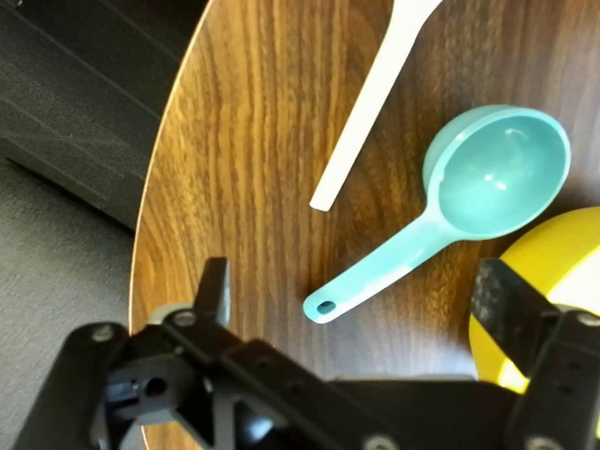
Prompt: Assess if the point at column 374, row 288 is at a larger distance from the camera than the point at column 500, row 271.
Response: Yes.

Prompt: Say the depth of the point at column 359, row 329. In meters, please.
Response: 0.269 meters.

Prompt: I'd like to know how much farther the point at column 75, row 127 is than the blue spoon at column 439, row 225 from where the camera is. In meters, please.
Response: 1.008 meters.

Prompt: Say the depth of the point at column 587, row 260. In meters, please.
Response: 0.211 meters.

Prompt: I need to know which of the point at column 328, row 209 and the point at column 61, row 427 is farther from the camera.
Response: The point at column 328, row 209.

